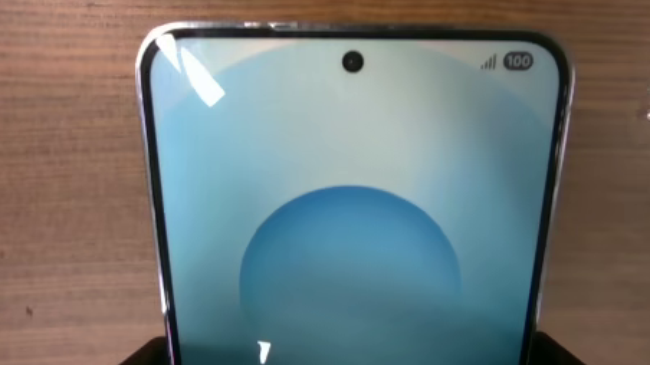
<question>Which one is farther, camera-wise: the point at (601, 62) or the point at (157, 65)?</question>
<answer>The point at (601, 62) is further away.</answer>
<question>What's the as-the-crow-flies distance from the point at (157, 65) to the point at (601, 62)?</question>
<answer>Best guess: 13.7 centimeters.</answer>
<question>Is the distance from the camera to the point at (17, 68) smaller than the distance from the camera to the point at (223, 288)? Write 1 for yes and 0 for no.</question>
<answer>0</answer>
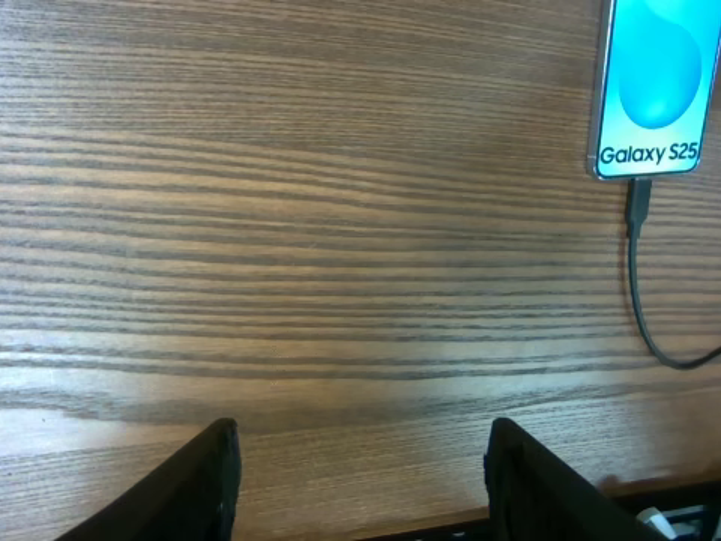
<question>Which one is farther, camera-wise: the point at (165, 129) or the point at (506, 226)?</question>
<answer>The point at (506, 226) is further away.</answer>
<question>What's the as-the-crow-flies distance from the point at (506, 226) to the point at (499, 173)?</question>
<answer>Best guess: 2.9 centimeters.</answer>
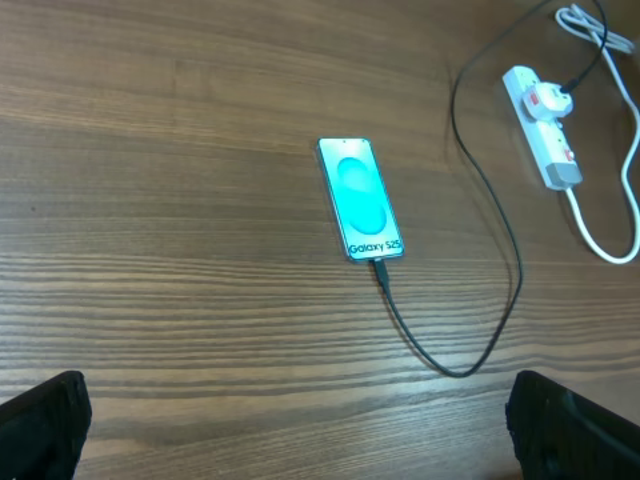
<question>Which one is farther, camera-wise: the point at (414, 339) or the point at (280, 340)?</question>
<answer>The point at (414, 339) is further away.</answer>
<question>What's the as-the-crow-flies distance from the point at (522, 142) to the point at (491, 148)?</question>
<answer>Best guess: 7.2 centimeters.</answer>
